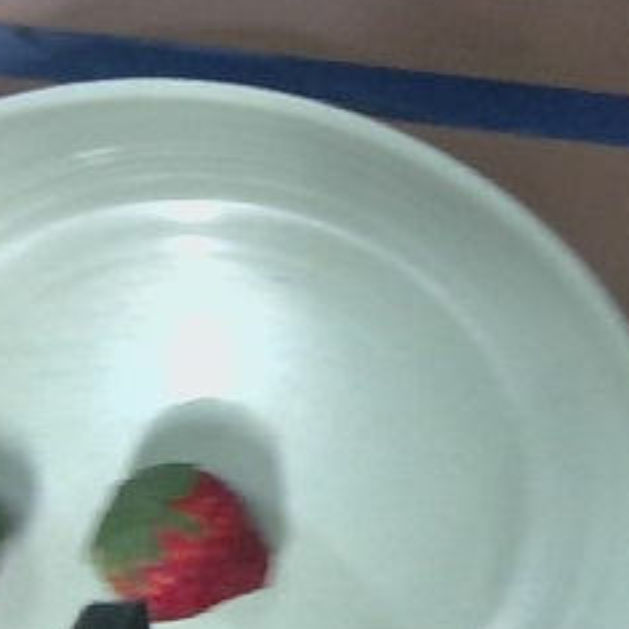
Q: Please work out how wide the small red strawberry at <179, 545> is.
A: Approximately 30 mm
